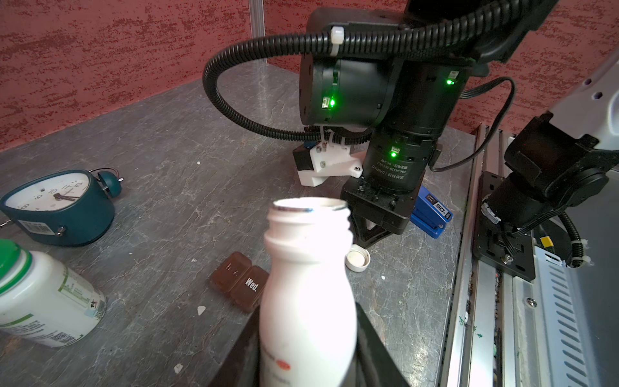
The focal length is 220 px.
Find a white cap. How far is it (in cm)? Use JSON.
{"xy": [358, 257], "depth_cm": 28.9}
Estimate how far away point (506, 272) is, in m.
0.29
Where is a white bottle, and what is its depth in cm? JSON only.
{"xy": [308, 313], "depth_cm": 6.3}
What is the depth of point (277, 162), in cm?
40.8
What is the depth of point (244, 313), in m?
0.24
